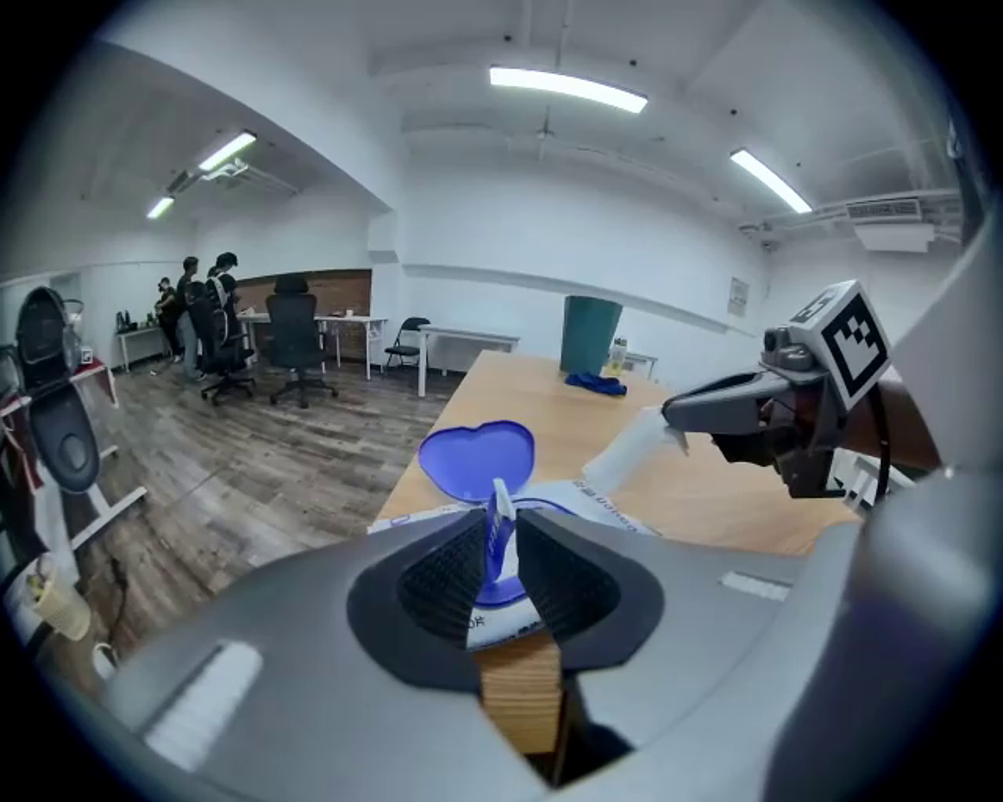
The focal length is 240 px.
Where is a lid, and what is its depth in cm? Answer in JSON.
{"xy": [464, 461], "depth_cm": 20.1}
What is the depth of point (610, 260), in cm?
266.5
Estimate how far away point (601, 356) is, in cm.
83.8
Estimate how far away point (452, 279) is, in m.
2.875
